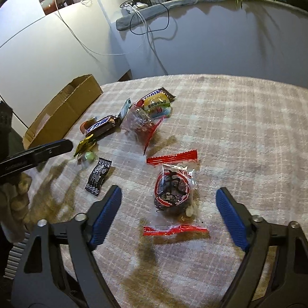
Question: Which of these is closer to the viewer: the plum pack at pixel (174, 192) or point (159, 63)? Answer in a sentence.
Answer: Out of the plum pack at pixel (174, 192) and point (159, 63), closest to the camera is the plum pack at pixel (174, 192).

Question: What distance separates point (159, 63) from the plum pack at pixel (174, 192)? Answer in m. Roughly is fine. Answer in a sentence.
Answer: A straight line from point (159, 63) to the plum pack at pixel (174, 192) would be 0.74 meters long.

Question: Camera-to-point (167, 180) range? Answer in m. Roughly is fine. Answer in a sentence.
Answer: From the look of it, point (167, 180) is 0.13 meters from the camera.

Question: closer to camera: point (280, 147) or point (57, 116)? Answer in a sentence.
Answer: Weighing point (280, 147) against point (57, 116) for camera distance, the nearer is point (280, 147).

Question: Tell me the distance between the camera and point (123, 100). Answer in m. Roughly is fine. Answer in a sentence.
Answer: From where the picture was taken, point (123, 100) is about 0.30 meters away.

